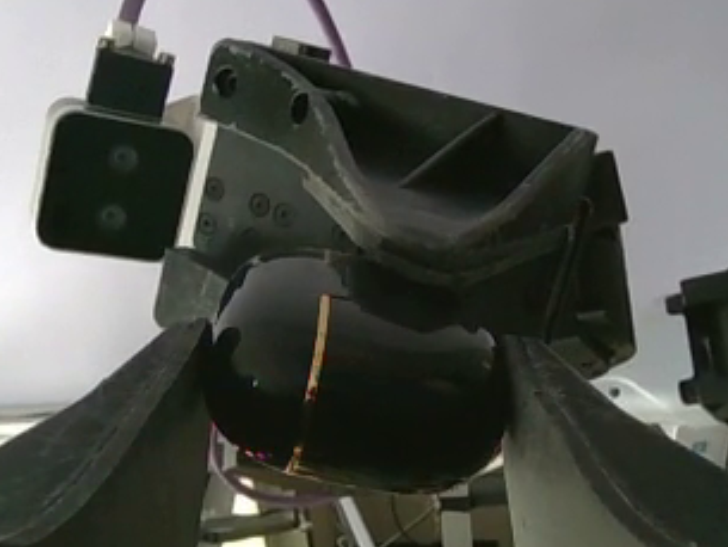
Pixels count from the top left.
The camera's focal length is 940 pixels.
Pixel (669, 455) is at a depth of 9.1 centimeters.
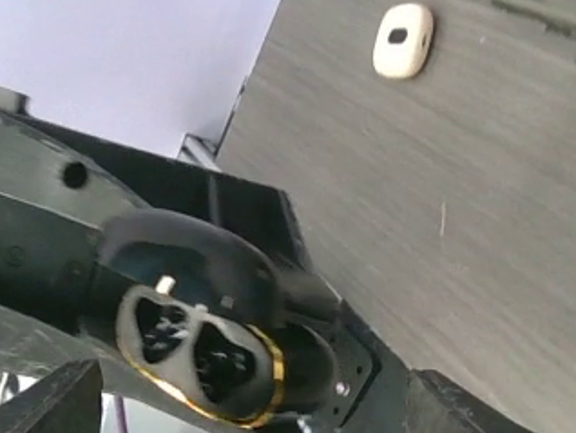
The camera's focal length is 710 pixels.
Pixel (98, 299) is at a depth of 21.3 centimeters.
